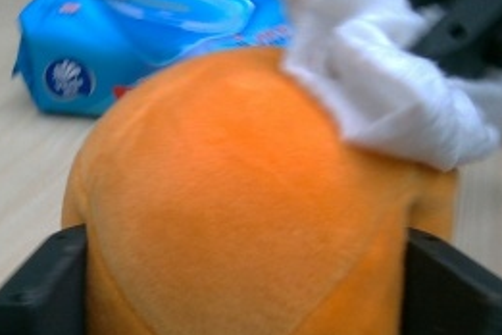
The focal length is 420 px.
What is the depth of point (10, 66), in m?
0.363
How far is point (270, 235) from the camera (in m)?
0.073
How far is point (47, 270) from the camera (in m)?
0.073
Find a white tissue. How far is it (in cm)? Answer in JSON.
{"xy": [429, 118], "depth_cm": 8.0}
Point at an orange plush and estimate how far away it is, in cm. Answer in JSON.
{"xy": [245, 216], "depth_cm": 7.3}
